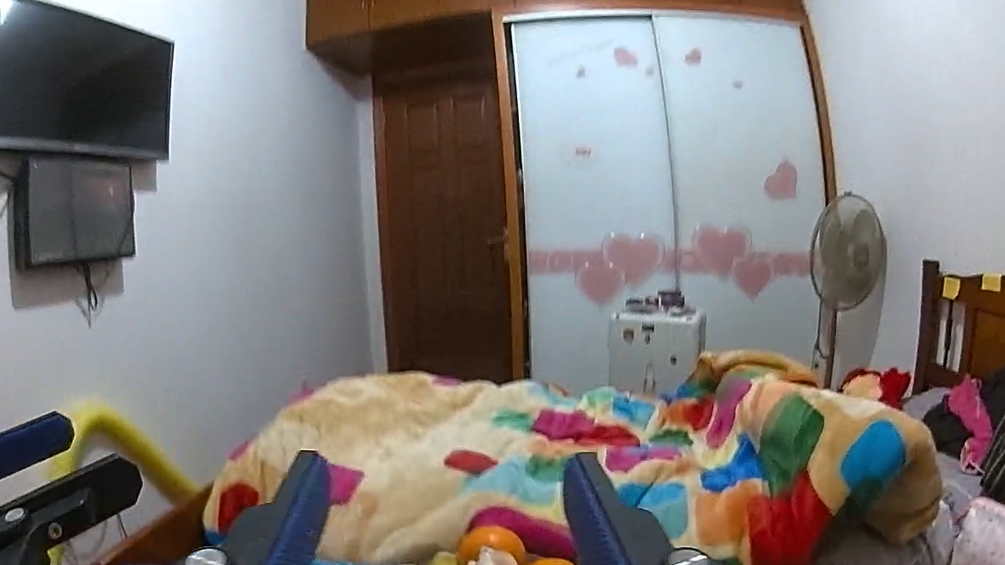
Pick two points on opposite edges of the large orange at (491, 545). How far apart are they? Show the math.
Physical size ≈ 6.5 cm
Edges: (458, 545), (524, 546)
Apparent size = sqrt((524 - 458)^2 + (546 - 545)^2) = 66 px
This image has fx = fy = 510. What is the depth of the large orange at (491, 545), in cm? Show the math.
Depth = focal length * physical size / apparent size = 510 * 6.5 / 66 = 50.2 cm
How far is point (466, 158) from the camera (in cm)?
279.5
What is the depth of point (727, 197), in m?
1.876
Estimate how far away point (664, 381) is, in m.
1.731
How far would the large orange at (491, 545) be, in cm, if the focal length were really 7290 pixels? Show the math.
Depth = focal length * physical size / apparent size = 7290 * 6.5 / 66 = 718.0 cm
